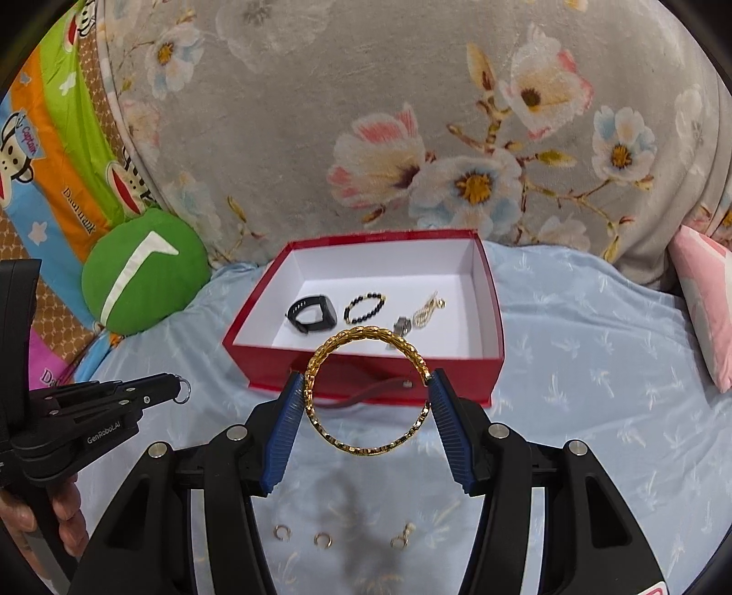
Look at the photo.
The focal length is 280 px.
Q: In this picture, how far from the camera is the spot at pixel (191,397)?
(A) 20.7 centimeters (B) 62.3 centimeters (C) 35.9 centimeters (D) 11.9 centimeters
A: C
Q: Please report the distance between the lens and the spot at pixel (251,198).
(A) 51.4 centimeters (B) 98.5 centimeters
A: A
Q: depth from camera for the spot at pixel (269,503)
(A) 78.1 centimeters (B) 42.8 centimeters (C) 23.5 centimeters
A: C
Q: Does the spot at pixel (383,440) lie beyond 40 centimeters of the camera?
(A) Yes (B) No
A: B
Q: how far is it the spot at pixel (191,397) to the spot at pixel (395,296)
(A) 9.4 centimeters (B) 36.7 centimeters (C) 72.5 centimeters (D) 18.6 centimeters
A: B
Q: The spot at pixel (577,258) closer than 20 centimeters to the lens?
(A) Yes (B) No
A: B
